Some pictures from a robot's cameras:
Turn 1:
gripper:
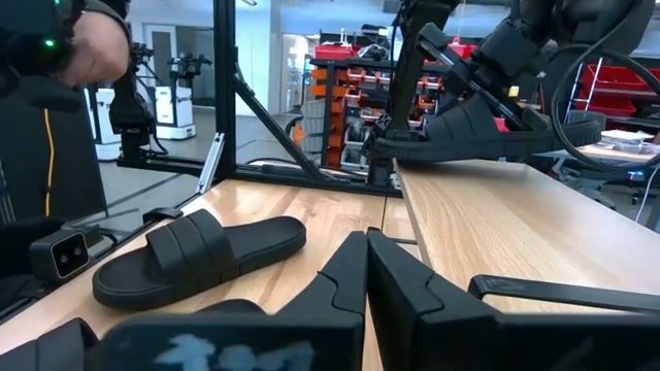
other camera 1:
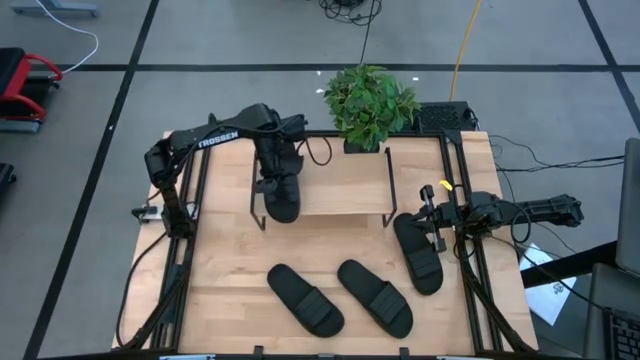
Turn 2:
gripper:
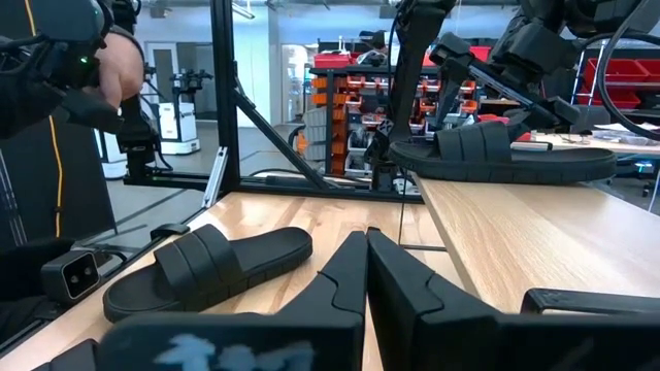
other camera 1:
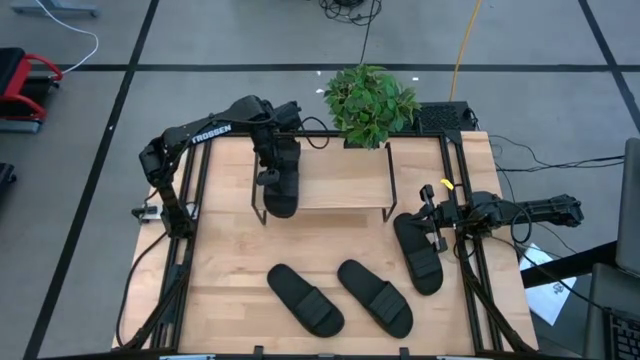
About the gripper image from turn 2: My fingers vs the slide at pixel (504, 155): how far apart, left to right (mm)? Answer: Right: 175 millimetres
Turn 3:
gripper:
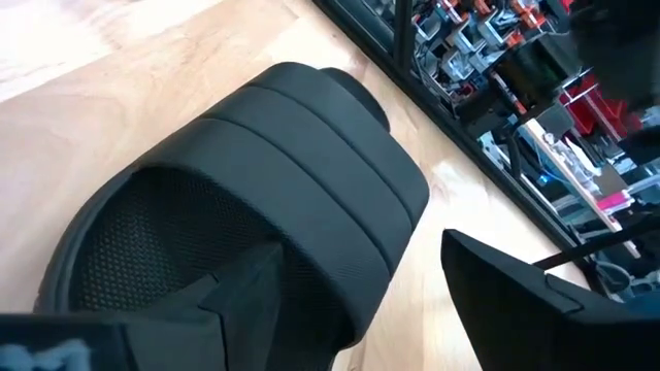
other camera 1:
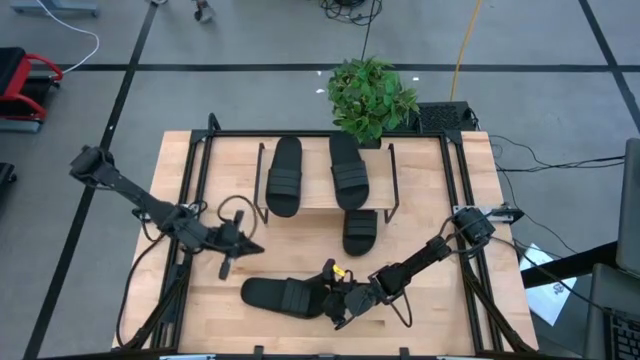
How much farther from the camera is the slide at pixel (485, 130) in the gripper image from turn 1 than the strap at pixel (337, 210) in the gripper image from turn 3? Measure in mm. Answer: 244 millimetres
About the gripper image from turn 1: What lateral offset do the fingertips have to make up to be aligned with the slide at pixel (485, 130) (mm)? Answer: Right: 154 millimetres
